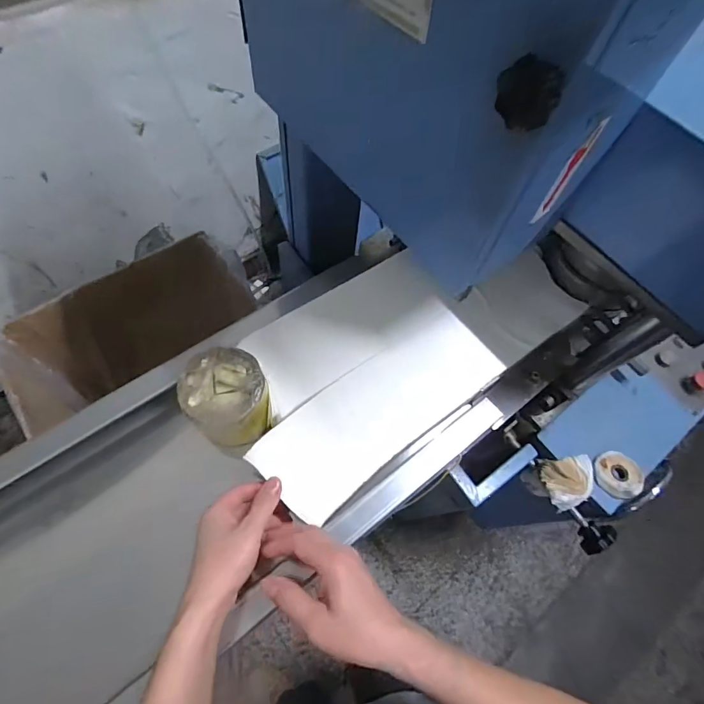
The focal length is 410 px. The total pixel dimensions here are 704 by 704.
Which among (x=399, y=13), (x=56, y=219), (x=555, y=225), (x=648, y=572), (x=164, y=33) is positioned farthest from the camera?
(x=648, y=572)

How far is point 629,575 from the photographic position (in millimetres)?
1165

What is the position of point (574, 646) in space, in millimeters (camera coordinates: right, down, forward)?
(683, 903, 1264)

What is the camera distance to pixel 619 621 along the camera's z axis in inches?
46.33

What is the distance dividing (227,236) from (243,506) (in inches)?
44.06

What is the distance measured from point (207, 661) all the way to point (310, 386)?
0.939ft

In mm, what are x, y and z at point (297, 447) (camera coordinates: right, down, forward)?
(-67, 117, 504)

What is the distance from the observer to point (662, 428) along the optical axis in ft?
2.371

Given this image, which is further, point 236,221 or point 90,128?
point 236,221

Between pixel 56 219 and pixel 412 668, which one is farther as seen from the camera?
pixel 56 219

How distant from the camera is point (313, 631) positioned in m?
0.334

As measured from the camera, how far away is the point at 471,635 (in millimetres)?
1156

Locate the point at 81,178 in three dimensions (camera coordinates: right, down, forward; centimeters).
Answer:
(-63.3, -40.7, 96.6)

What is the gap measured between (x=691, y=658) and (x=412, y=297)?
4.220 ft

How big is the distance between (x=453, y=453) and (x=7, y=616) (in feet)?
6.326

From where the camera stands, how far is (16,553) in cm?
158.1

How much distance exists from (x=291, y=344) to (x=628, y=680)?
4.665 feet

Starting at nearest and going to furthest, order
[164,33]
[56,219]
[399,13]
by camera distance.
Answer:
[399,13], [164,33], [56,219]

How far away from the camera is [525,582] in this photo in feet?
3.959

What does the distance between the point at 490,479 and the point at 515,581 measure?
746mm

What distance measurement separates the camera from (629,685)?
3.814 feet

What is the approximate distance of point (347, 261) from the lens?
23.32 inches

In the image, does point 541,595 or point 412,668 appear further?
point 541,595
